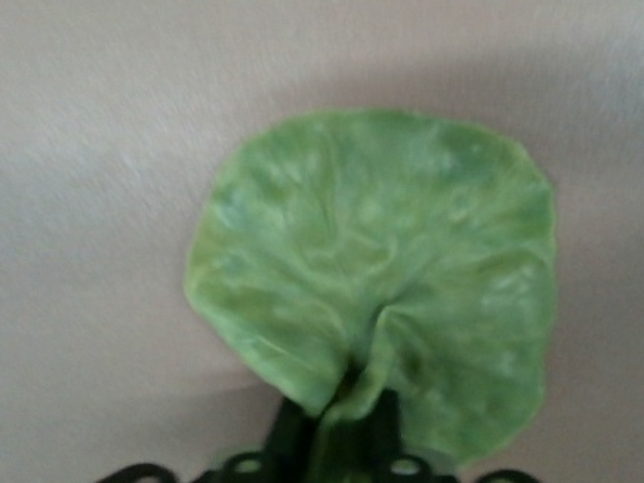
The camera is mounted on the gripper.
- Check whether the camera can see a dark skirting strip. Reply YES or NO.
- NO
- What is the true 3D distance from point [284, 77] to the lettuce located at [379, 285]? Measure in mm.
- 58 millimetres
